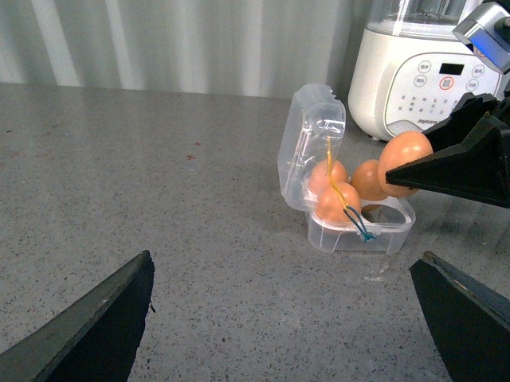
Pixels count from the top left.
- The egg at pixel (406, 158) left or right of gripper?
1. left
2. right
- 2.
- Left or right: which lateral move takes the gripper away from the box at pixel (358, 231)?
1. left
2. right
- 1.
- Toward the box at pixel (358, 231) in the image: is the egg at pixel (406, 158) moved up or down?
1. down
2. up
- 1.
